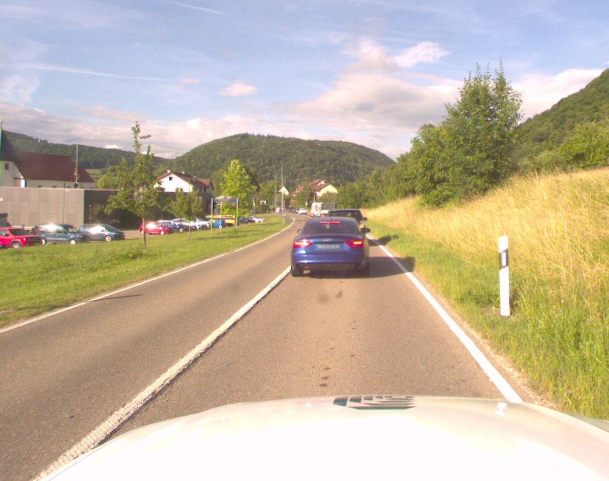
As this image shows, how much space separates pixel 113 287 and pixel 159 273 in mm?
2513

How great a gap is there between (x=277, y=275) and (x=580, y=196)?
30.8ft

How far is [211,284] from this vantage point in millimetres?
10840

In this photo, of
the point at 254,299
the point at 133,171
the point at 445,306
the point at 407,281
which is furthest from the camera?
the point at 133,171

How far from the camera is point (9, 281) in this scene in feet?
53.6

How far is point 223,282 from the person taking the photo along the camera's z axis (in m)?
11.1

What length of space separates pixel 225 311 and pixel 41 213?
65379mm

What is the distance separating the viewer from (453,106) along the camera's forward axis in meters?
27.0

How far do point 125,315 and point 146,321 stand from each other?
2.17 feet

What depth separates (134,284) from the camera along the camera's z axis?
1130cm

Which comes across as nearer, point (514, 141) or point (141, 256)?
point (141, 256)

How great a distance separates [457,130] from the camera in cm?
2603

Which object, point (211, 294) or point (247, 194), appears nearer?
point (211, 294)

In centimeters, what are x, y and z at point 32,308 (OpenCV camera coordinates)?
(-425, 103, 859)

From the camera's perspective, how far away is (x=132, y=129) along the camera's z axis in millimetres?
29373

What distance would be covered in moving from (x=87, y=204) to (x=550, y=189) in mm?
60327

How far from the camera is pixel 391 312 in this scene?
7.38m

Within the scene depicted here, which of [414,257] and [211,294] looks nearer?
[211,294]

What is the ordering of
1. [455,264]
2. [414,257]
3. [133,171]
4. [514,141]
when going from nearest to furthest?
[455,264]
[414,257]
[514,141]
[133,171]

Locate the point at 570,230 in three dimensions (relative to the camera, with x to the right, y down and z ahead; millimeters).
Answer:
(5562, -187, 9650)

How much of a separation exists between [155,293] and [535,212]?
32.1ft

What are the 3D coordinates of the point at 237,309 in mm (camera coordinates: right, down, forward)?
(-984, 1057, 8015)

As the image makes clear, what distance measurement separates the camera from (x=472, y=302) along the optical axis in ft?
23.5
